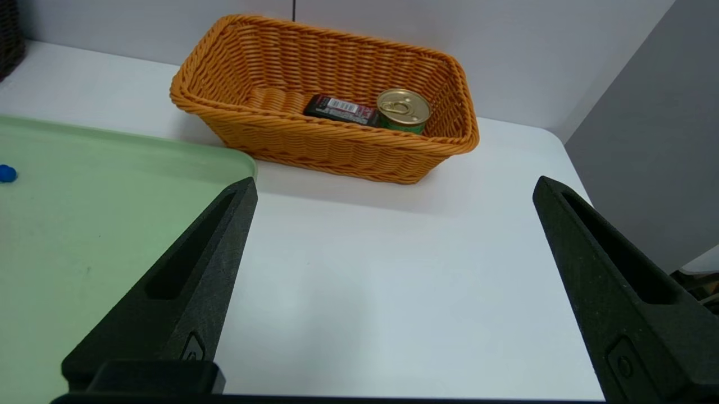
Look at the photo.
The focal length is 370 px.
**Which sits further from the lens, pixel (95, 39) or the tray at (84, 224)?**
Pixel (95, 39).

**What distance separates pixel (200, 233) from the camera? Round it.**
4 inches.

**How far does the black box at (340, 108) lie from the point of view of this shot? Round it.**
16 inches.

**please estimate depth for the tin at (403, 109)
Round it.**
17 inches.

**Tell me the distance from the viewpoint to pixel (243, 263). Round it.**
13 inches.

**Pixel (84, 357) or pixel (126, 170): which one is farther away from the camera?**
Pixel (126, 170).

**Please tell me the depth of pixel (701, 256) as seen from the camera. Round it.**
26 inches.

